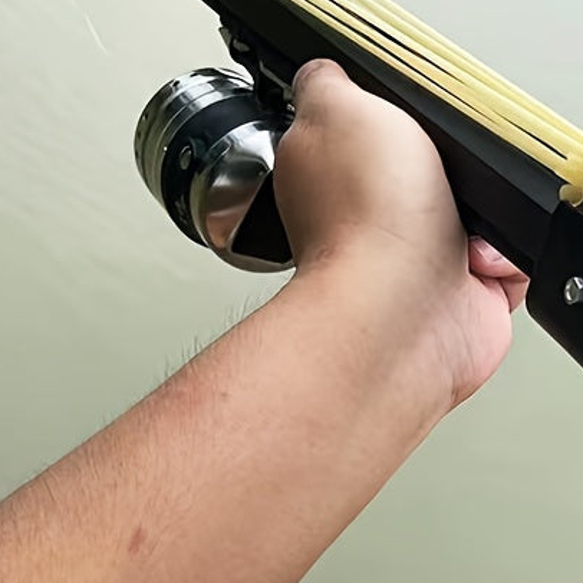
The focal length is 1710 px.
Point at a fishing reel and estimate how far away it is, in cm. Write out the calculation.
Location: (218, 162)
Endpoints: (191, 69), (250, 272)
Apparent span = √((250 − 191)² + (272 − 69)²) = 211 px
Real span ≈ 7.0 cm
Distance = focal length × real span ÷ apparent span = 1710 × 7.0 ÷ 211 = 56.7 cm
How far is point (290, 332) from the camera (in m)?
0.456
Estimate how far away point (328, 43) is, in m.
0.542
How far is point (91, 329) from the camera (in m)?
0.758
